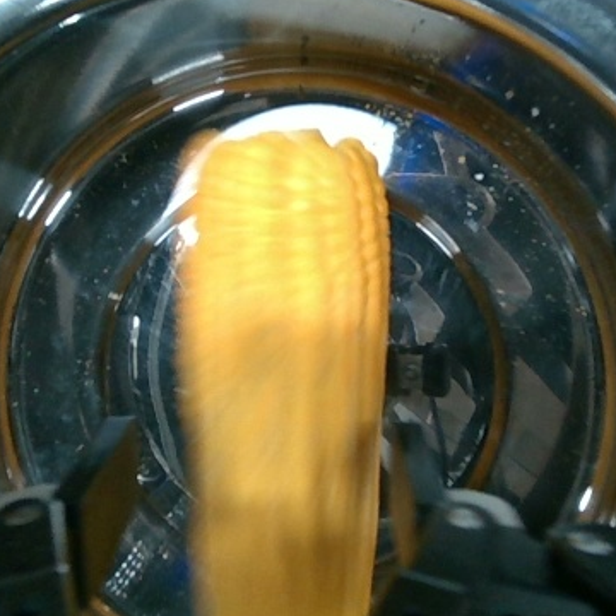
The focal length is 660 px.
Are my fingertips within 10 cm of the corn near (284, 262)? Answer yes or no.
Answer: yes
